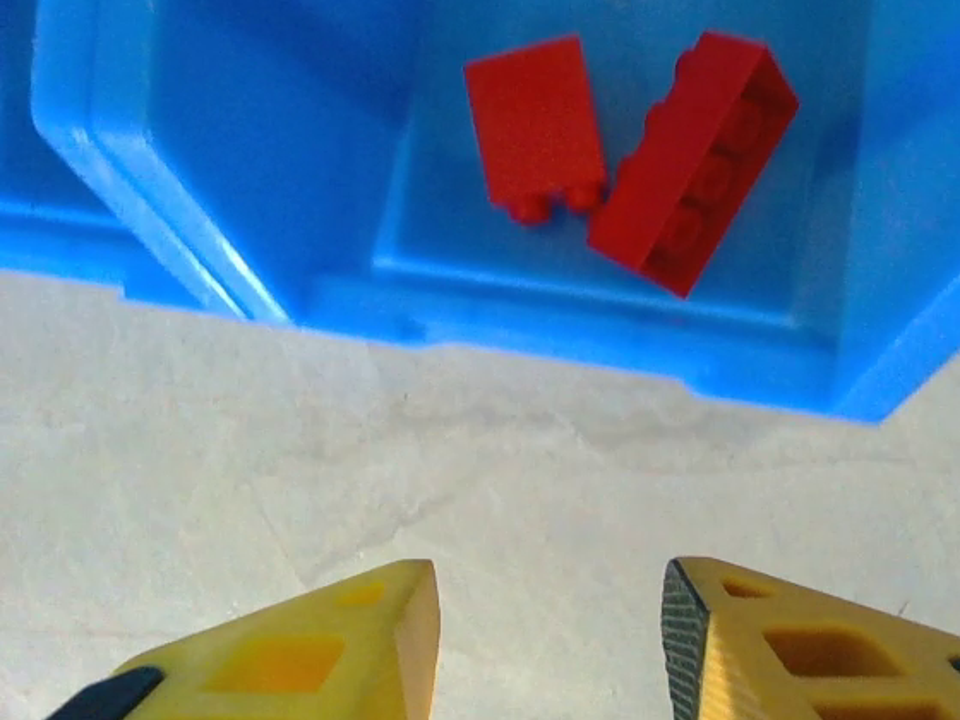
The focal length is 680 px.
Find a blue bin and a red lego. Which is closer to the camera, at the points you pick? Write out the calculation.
Blue bin: at (252, 86), depth ≈ 13.7 cm
Red lego: at (710, 141), depth ≈ 17.0 cm
Comparison: 13.7 < 17.0
Answer: blue bin
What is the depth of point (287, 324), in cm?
16.9
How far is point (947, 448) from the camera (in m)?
0.200
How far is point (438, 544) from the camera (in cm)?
22.8
